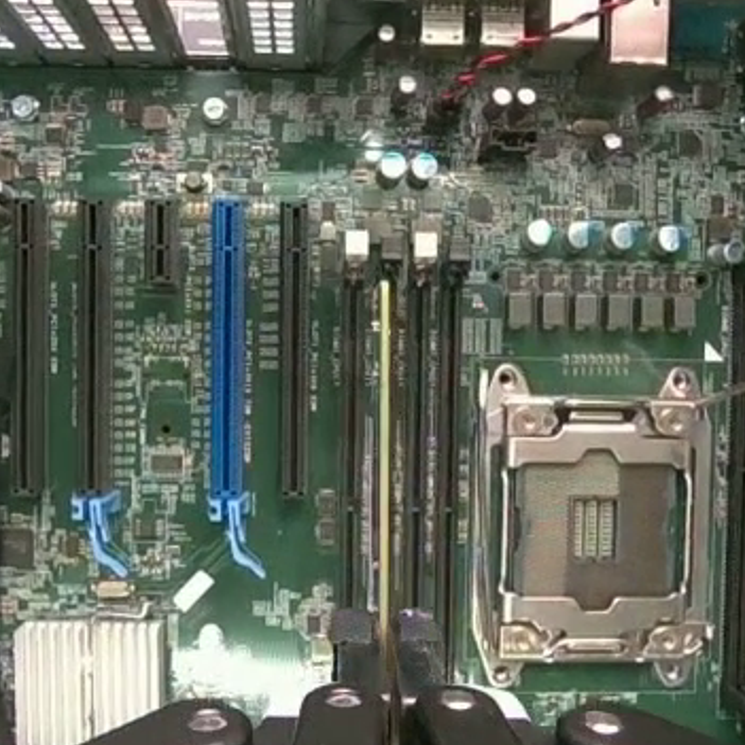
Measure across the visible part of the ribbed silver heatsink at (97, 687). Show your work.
True size ≈ 4.7 cm
Edges: (13, 687), (168, 687)
Size in pixels = 168 - 13 = 155 px
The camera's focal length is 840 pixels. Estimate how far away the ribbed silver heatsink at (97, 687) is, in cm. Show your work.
Depth = focal length * true size / size in pixels = 840 * 4.7 / 155 = 25.5 cm
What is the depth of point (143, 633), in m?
0.258
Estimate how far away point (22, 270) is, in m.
0.252
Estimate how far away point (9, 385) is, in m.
0.248
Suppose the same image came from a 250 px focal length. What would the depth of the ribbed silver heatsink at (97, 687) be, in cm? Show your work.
Depth = focal length * true size / size in pixels = 250 * 4.7 / 155 = 7.6 cm
